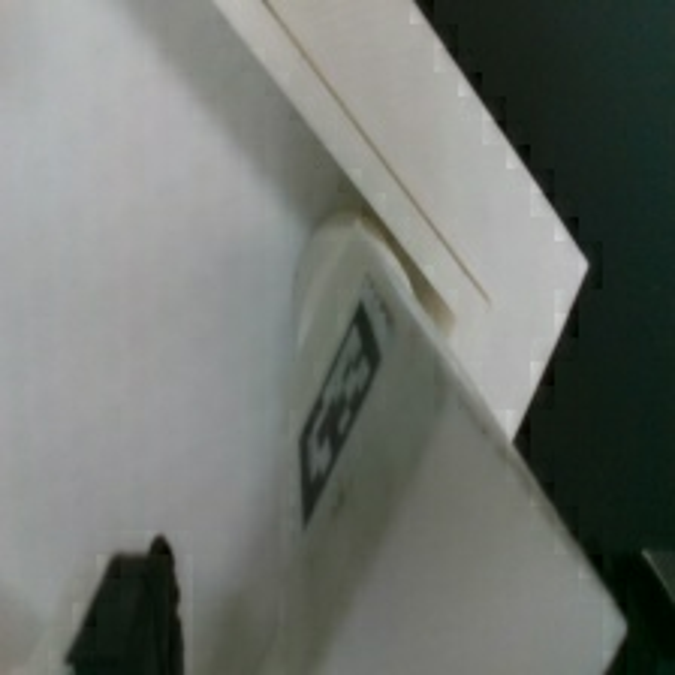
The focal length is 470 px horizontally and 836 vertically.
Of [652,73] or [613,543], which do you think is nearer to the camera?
[652,73]

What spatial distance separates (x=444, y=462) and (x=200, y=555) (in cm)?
12.4

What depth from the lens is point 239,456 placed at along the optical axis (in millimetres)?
154

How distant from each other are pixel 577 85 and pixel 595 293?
4.0 cm

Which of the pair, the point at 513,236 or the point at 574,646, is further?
the point at 513,236

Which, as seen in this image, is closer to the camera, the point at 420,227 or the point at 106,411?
the point at 420,227

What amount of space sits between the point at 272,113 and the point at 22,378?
0.086m

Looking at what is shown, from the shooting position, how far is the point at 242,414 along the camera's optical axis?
15.2 centimetres

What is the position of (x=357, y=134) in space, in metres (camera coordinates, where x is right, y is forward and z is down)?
(0.004, 0.115, -0.027)

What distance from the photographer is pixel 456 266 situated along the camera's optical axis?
0.124m

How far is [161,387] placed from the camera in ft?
0.482

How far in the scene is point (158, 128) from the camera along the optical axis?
13.4 centimetres

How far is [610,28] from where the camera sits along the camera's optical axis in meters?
0.147

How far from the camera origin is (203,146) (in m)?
0.136

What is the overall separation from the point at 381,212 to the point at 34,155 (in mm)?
96

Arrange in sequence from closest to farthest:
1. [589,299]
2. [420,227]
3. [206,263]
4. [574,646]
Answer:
1. [574,646]
2. [420,227]
3. [206,263]
4. [589,299]

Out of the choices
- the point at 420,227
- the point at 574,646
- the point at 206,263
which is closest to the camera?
the point at 574,646

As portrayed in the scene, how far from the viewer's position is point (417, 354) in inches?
2.45

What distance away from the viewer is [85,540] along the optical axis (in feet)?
0.501

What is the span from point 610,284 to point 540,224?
54 mm

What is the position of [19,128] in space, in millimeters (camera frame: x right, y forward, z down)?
(-88, 129, -31)

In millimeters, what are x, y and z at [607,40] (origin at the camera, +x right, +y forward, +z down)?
(82, 148, -51)

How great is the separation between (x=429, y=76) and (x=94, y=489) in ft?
0.400
